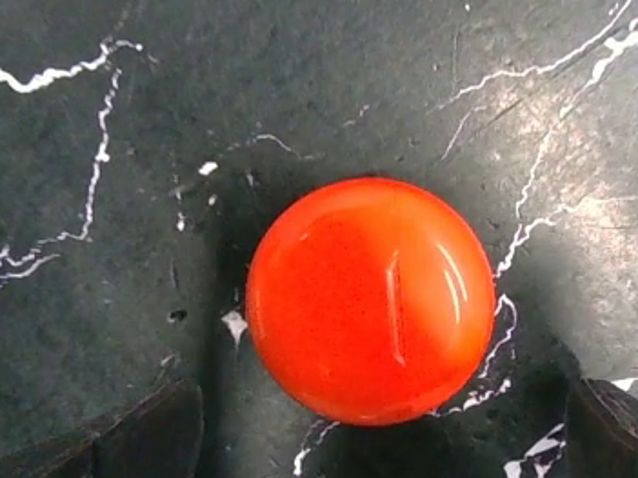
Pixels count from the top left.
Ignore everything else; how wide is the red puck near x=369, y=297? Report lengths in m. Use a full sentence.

Side to side, the width of the red puck near x=369, y=297 is about 0.049 meters.

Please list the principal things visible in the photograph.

A round orange-red object, a dark veined surface, dark gripper fingers

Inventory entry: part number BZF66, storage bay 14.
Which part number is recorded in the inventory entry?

The recorded part number is BZF66.

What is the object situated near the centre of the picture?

A glossy, round, orange-red disc or dome

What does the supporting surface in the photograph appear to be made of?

The surface appears to be made of black marble, or a material imitating it, with white veins.

